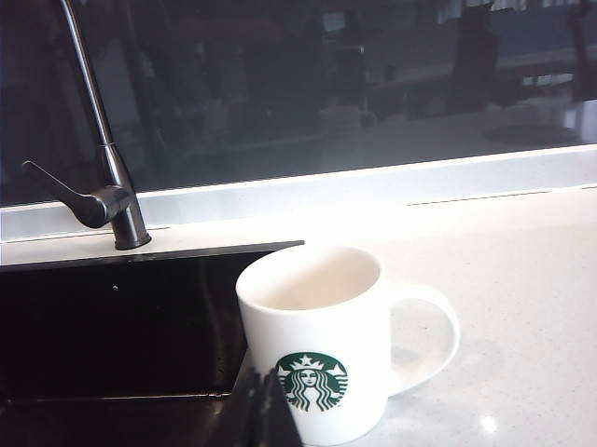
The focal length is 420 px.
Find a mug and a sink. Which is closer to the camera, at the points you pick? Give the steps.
Mug: at (317, 340), depth ≈ 20.8 cm
Sink: at (113, 326), depth ≈ 48.4 cm
Depths: 20.8 < 48.4
Closer to the camera: mug
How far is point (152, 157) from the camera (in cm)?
64.1
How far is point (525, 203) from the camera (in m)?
0.553
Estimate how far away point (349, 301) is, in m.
0.209
